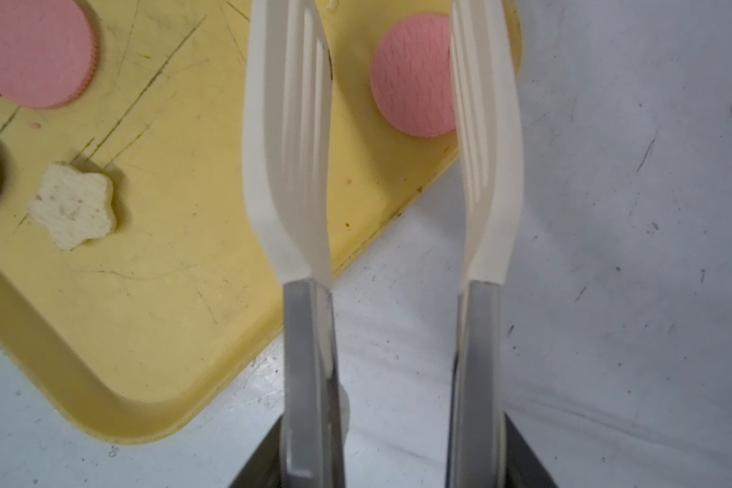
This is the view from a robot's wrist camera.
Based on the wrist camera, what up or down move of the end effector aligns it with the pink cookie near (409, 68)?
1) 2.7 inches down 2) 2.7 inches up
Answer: 2
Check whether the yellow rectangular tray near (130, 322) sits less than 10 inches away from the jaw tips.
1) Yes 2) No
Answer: 1
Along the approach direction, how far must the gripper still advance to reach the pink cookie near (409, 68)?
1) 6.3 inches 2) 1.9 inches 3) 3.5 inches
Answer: 3
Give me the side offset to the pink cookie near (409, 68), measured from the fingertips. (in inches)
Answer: 0.2 inches right
